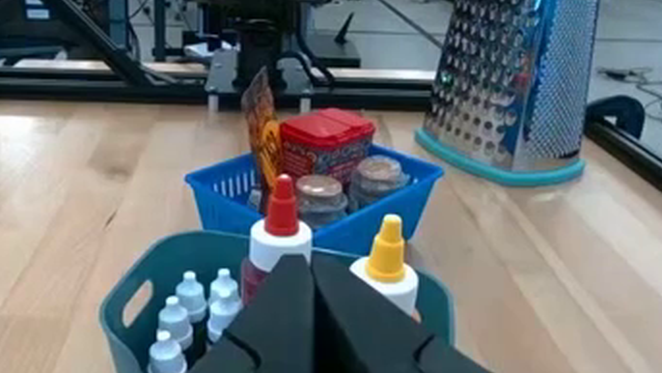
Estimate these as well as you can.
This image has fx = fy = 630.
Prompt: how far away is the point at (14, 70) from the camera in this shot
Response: 74.5 cm.

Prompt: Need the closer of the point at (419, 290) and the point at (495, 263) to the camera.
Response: The point at (419, 290).

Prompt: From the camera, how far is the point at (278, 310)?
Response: 8.2 cm.

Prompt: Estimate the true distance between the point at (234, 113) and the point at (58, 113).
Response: 19.8 cm.

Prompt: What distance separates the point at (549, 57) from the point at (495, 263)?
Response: 20.4 cm.

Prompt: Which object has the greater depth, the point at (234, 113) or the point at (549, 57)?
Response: The point at (234, 113).

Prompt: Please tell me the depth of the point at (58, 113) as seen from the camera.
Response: 67.2 cm.

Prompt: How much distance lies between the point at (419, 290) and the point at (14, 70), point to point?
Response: 64.2 cm.

